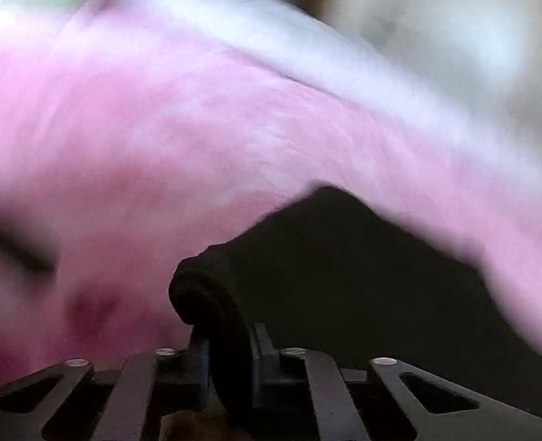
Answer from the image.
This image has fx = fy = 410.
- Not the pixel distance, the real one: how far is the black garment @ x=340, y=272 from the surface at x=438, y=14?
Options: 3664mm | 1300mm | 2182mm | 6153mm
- 2182mm
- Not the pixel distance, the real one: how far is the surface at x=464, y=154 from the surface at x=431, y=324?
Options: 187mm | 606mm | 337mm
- 606mm
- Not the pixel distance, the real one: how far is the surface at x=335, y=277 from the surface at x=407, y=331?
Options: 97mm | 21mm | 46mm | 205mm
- 46mm
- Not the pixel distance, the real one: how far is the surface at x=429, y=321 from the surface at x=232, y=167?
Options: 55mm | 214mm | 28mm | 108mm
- 214mm
